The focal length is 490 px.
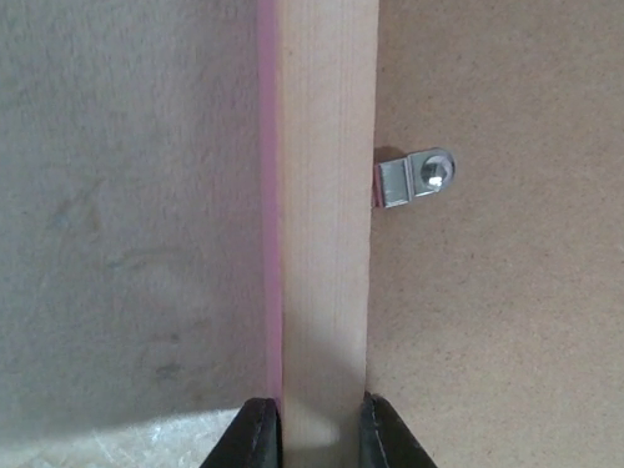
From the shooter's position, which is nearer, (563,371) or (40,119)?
(40,119)

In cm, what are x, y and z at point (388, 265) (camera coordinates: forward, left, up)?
(9.5, -1.5, -0.6)

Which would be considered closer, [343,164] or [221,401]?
[343,164]

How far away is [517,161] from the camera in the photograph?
9.6cm

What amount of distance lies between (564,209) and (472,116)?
0.093 ft

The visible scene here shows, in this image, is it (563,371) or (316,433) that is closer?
(316,433)

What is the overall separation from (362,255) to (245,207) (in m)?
0.026

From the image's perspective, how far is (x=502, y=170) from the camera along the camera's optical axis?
9.5cm

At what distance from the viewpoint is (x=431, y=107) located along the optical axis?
0.091 metres

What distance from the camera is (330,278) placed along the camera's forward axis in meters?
0.079

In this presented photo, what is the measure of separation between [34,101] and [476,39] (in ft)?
0.252

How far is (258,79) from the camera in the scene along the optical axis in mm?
87

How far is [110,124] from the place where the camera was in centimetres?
8.3

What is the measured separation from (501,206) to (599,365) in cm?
4.7

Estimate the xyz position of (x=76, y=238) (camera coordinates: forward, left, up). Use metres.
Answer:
(0.086, 0.042, -0.001)

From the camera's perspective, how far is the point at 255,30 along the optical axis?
3.33 inches

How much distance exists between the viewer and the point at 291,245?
0.251 feet

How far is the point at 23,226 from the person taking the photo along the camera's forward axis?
0.275ft

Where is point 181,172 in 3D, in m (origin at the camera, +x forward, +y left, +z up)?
(0.088, 0.023, 0.011)

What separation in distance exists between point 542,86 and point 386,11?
0.111ft

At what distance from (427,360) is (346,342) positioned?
0.091 feet
